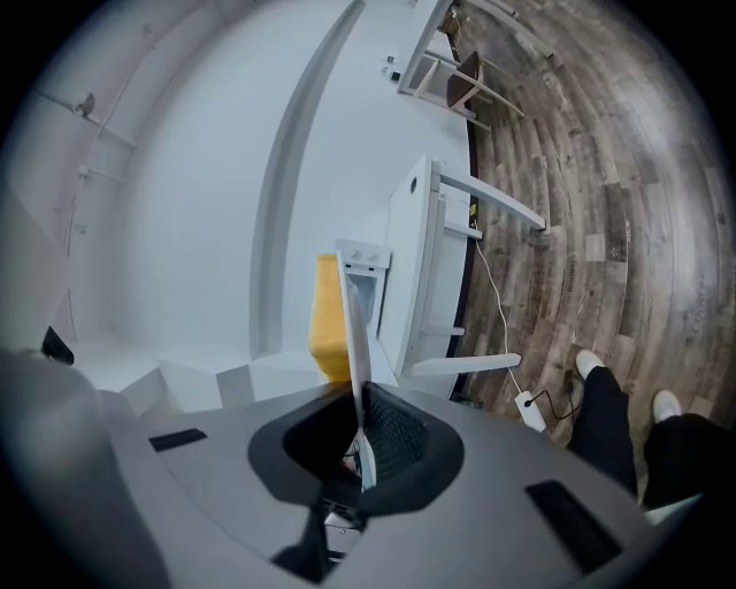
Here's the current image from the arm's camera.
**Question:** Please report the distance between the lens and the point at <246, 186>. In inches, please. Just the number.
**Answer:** 30.6

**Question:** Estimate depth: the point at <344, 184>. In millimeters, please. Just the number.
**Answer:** 1001

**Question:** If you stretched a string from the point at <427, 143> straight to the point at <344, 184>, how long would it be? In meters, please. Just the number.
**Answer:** 0.741

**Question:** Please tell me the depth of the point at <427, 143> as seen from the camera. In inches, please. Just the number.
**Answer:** 40.4

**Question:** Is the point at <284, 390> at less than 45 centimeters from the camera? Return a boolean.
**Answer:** False

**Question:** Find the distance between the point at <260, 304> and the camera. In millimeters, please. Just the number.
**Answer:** 1031

